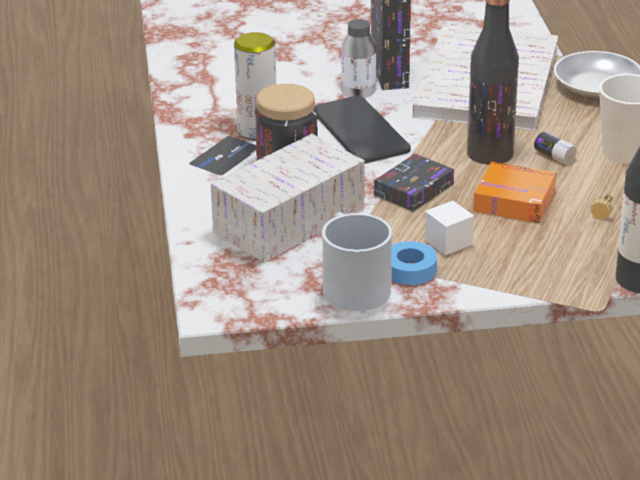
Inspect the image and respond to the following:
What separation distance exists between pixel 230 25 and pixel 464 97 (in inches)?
16.46

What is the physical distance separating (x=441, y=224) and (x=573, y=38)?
2.209 meters

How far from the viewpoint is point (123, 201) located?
3.499m

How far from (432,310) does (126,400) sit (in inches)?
45.90

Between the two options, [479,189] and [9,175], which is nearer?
[479,189]

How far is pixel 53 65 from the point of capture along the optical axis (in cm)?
400.5

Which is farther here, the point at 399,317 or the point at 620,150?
the point at 620,150

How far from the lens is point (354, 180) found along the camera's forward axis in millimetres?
2045

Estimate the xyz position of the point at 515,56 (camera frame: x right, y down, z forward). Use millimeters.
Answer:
(239, -225, 2097)

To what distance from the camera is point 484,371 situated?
9.883 feet

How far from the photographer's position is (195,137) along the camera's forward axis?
2.232 meters

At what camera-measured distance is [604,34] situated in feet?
13.464

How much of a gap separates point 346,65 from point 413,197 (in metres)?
0.306

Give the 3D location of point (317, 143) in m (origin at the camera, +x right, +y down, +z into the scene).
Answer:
(-0.003, -0.117, 2.077)

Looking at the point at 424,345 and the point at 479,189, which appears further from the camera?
the point at 424,345

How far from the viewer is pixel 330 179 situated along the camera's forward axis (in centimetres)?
201.2

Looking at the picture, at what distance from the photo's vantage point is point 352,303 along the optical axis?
1899 mm

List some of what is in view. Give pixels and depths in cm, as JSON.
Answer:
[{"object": "bottle", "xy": [358, 60], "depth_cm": 228.3}, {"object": "mug", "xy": [356, 261], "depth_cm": 186.7}]
